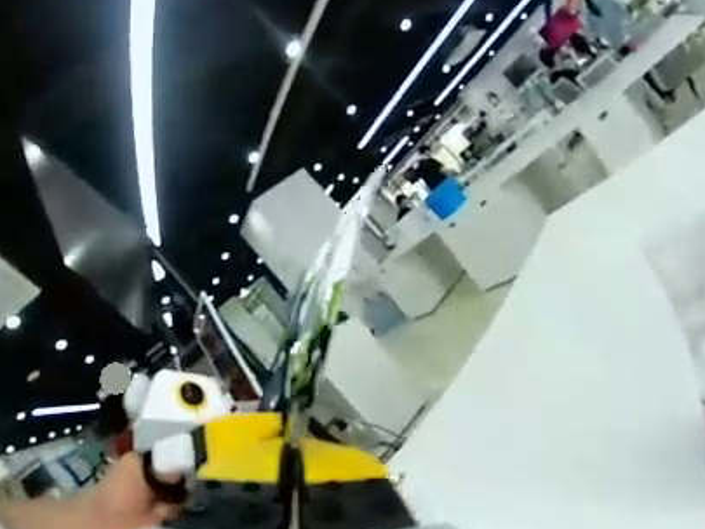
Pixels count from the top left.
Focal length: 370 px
Prompt: The point at (382, 486) nearer to the lens than the point at (599, 244)?
Response: Yes

Prompt: The point at (449, 496) nearer to the lens than the point at (420, 0)?
Response: Yes

Prompt: The point at (79, 66) nearer to the lens than the point at (225, 42)?
Response: Yes

Prompt: how far away is the point at (355, 18) from the camera in this shot
Give it in m.
Response: 3.12 meters

Prompt: How far are the point at (79, 66) and the point at (382, 486) from each other, in m?
Response: 2.44 meters

